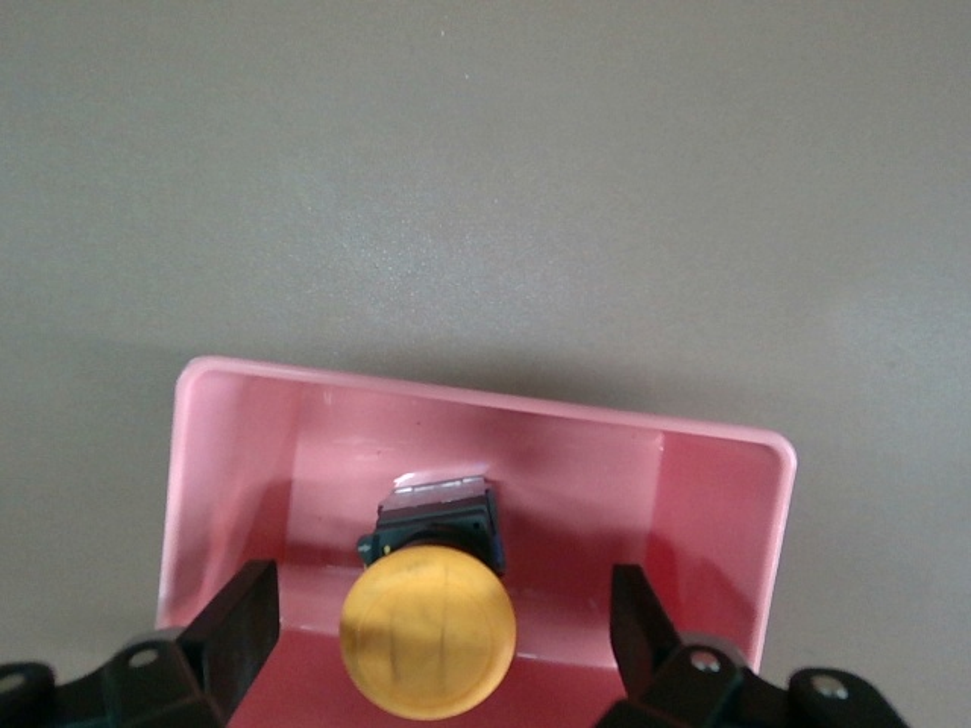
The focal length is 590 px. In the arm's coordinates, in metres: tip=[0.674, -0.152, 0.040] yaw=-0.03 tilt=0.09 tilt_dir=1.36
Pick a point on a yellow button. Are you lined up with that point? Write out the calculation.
Yellow button: at (427, 628)
Spot straight below the gripper: (450, 580)
Offset right in the image ≈ -0.003 m
Offset up in the image ≈ 0.004 m
Image right, in the arm's axes = (cos(yaw), sin(yaw)) = (cos(-0.03), sin(-0.03)) = (1.000, -0.030)
Image up, in the arm's axes = (-sin(yaw), cos(yaw)) = (0.030, 1.000)
Move = offset right × image right + offset up × image up = -0.003 × (1.000, -0.030) + 0.004 × (0.030, 1.000) = (-0.003, 0.004) m
Target = tip + move = (0.674, -0.152) + (-0.003, 0.004) = (0.671, -0.148) m
Length of the move = √((-0.003)² + 0.004²) = 0.005 m
Lined up (within 0.02 m)? 0.005 < 0.02, so yes
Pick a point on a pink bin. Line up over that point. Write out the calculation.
Pink bin: at (569, 493)
Spot straight below the gripper: (450, 580)
Offset right in the image ≈ 0.040 m
Offset up in the image ≈ 0.013 m
Image right, in the arm's axes = (cos(yaw), sin(yaw)) = (cos(-0.03), sin(-0.03)) = (1.000, -0.030)
Image up, in the arm's axes = (-sin(yaw), cos(yaw)) = (0.030, 1.000)
Move = offset right × image right + offset up × image up = 0.040 × (1.000, -0.030) + 0.013 × (0.030, 1.000) = (0.040, 0.012) m
Target = tip + move = (0.674, -0.152) + (0.040, 0.012) = (0.714, -0.140) m
Length of the move = √(0.040² + 0.012²) = 0.042 m
Lined up to begin with (within 0.02 m)? 0.042 ≥ 0.02, so no
